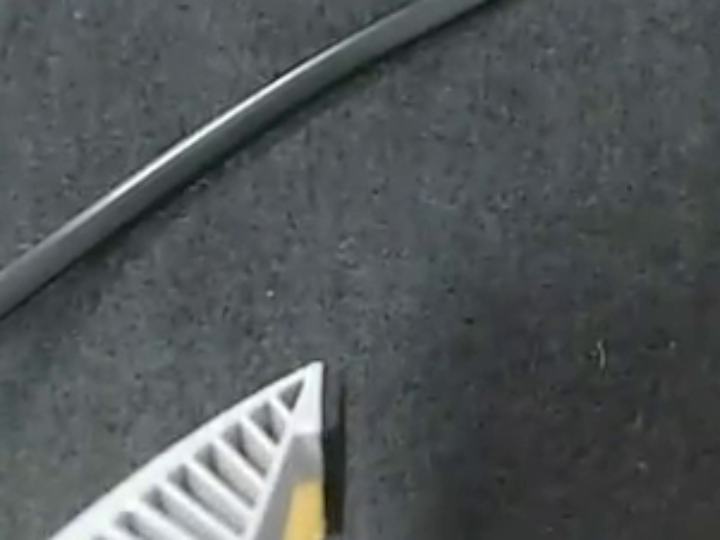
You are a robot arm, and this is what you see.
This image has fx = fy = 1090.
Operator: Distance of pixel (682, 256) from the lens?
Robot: About 148 millimetres
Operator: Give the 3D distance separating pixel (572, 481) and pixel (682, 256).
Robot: About 34 millimetres
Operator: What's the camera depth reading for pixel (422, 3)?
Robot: About 152 millimetres
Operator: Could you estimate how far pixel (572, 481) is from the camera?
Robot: About 148 millimetres
